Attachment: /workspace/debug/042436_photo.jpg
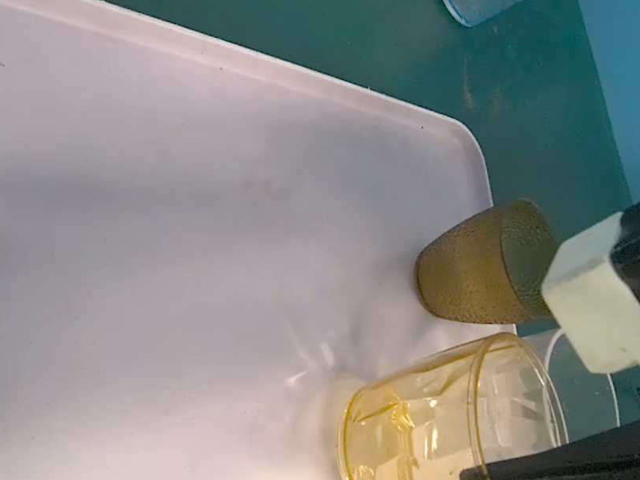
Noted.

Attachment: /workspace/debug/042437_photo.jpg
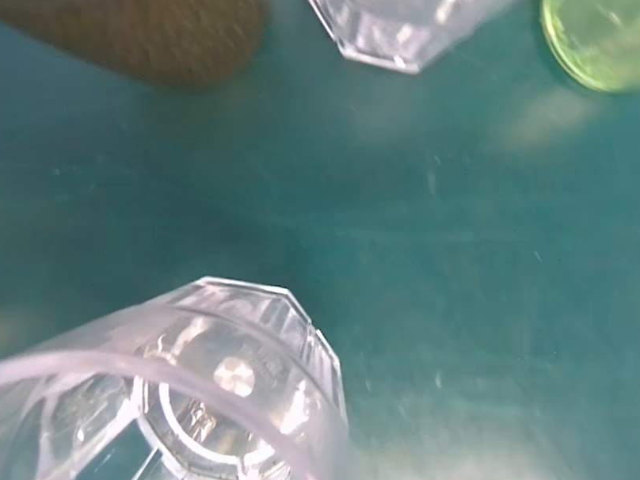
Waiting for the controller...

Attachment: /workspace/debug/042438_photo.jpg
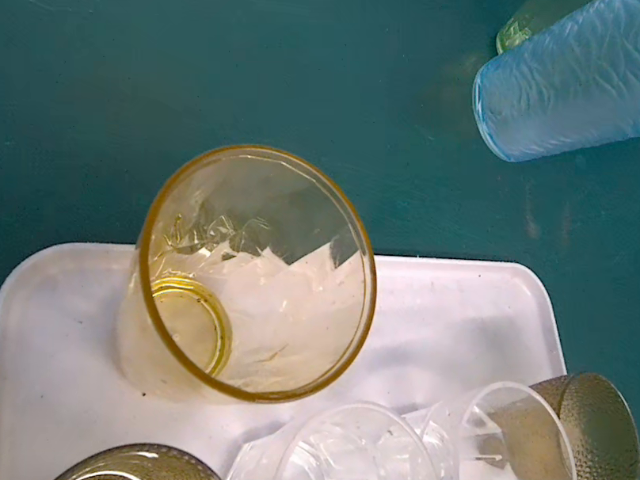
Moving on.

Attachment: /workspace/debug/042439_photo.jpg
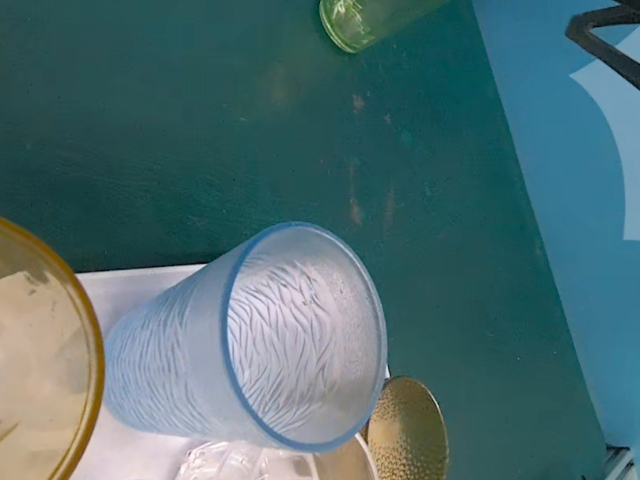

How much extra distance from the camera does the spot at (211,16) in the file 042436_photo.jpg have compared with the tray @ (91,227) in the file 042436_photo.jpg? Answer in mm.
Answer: 68
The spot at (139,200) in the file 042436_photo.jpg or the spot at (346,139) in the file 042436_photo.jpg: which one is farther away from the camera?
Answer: spot at (346,139) in the file 042436_photo.jpg
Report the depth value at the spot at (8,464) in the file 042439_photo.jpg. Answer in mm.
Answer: 144
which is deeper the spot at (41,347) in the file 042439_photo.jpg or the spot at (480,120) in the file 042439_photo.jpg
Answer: spot at (480,120) in the file 042439_photo.jpg
